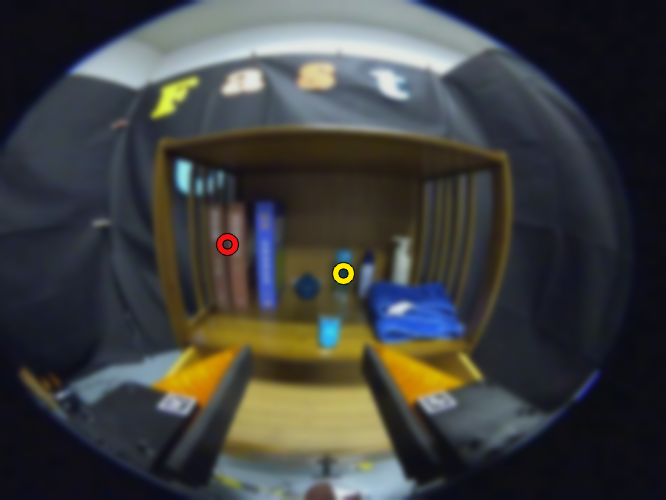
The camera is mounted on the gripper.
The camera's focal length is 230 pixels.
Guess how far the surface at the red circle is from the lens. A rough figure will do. approximately 45 cm
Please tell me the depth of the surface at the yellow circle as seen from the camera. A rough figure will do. approximately 56 cm
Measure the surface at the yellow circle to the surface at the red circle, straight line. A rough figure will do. approximately 29 cm
